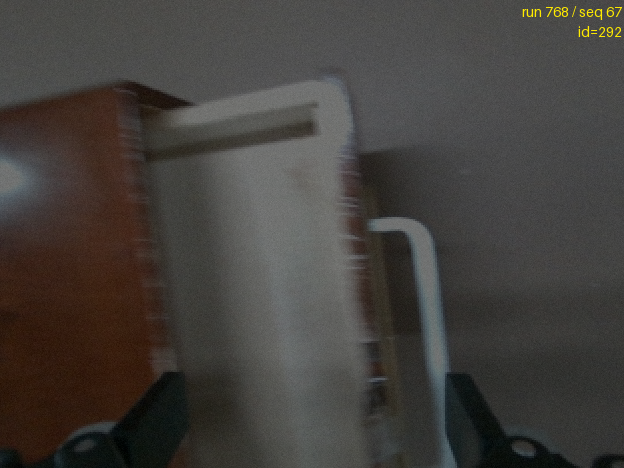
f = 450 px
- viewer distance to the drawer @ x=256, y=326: 0.29 m
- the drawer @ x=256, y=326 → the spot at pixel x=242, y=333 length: 0.01 m
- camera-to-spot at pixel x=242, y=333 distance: 0.29 m
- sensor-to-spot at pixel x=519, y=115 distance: 0.37 m
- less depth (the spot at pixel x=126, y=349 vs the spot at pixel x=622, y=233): the spot at pixel x=126, y=349
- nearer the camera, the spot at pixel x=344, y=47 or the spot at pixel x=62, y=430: the spot at pixel x=62, y=430
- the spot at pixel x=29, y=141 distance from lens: 0.25 m
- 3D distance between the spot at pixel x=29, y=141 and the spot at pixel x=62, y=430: 0.17 m
